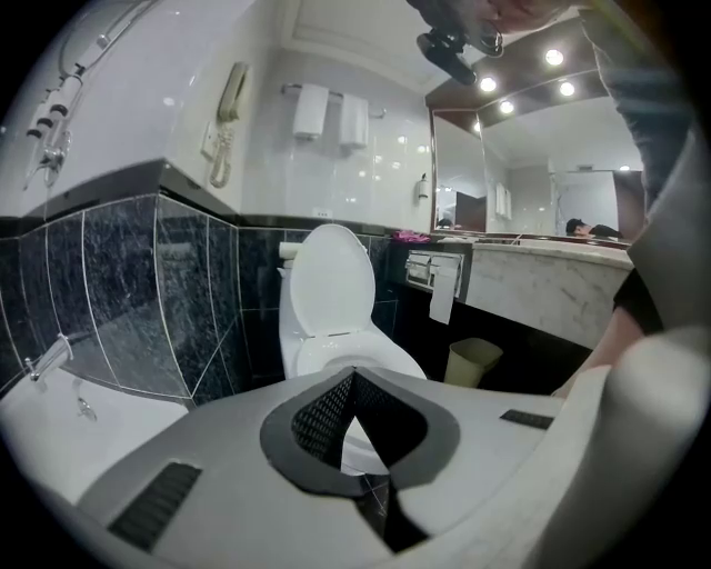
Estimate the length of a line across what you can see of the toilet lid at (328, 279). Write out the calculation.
Physical size ≈ 34.1 cm
Opposite edges: (291, 284), (373, 274)
Size in the image = sqrt((373 - 291)^2 + (284 - 274)^2) = 83 px
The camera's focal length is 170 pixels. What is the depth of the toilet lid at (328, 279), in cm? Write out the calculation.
Depth = focal length * physical size / size in the image = 170 * 34.1 / 83 = 69.8 cm
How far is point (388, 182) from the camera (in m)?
0.913
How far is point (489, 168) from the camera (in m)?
0.868
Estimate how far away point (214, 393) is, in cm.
33.9
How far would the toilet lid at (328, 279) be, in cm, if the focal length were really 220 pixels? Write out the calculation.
Depth = focal length * physical size / size in the image = 220 * 34.1 / 83 = 90.4 cm
